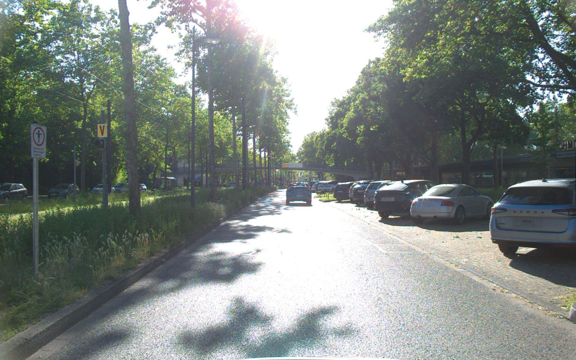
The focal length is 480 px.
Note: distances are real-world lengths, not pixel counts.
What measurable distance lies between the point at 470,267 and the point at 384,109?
24.5 m

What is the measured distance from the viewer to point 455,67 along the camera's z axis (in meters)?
26.6

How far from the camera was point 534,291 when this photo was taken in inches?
274

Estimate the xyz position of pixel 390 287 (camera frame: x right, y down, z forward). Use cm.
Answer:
(145, 157, 723)

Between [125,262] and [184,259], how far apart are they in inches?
84.7

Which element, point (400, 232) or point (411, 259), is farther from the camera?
point (400, 232)

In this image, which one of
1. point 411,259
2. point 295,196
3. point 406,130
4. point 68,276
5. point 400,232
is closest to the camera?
point 68,276

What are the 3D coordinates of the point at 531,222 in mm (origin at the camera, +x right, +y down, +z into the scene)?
(4414, 791, 8951)

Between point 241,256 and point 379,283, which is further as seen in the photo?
point 241,256

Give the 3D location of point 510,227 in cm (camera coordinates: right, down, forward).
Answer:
(415, 91, 924)

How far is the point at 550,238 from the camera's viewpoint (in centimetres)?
865

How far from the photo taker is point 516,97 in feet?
119

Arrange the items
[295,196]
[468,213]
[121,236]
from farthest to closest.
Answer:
1. [295,196]
2. [468,213]
3. [121,236]

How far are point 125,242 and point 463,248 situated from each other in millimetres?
7308

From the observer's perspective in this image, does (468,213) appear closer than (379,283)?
No

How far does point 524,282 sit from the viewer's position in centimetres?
751

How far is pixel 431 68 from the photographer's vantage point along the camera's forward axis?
2366 centimetres

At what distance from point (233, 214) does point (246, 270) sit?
43.2ft

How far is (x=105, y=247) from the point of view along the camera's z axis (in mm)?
8066

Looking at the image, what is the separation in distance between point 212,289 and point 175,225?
4.17 meters

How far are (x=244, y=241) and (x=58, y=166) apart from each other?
197 ft

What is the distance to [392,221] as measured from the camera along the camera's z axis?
61.9 ft

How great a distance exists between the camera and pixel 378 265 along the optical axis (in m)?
9.13
